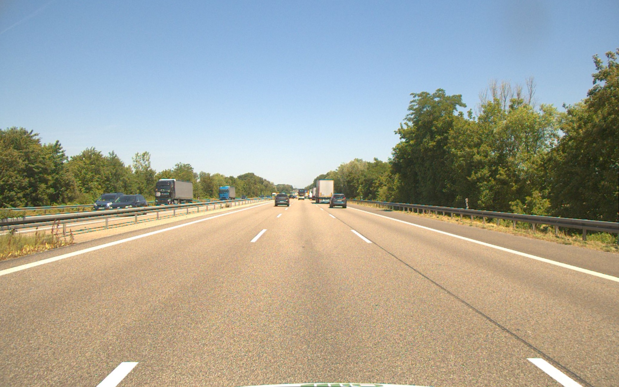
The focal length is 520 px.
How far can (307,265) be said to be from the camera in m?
11.2

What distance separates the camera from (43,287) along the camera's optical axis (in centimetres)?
828

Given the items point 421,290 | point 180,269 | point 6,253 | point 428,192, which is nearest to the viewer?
point 421,290

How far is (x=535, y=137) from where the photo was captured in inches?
1508

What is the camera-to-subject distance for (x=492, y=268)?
432 inches

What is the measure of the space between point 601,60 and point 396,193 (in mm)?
49366

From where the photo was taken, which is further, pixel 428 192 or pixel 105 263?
pixel 428 192

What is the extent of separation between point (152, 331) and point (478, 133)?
37.3m

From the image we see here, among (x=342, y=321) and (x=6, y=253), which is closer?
(x=342, y=321)

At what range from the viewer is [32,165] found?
55.9m

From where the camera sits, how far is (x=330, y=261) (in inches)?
470

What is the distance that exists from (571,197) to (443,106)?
957 inches

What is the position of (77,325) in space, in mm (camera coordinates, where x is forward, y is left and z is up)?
(5973, 2722, -1476)

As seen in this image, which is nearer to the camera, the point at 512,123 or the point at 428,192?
the point at 512,123

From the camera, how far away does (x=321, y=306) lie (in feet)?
23.4

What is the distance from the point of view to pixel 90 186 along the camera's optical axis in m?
77.6

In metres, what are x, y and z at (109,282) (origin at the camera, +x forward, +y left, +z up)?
(8.84, 3.48, -1.48)

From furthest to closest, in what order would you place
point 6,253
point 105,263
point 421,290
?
point 6,253
point 105,263
point 421,290

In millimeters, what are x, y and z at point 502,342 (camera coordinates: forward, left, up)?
(5375, -1938, -1499)

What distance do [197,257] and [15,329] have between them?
6.55 m

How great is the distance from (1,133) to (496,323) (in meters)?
58.7

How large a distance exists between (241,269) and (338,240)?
23.8 feet

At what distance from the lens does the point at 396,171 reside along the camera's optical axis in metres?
64.1
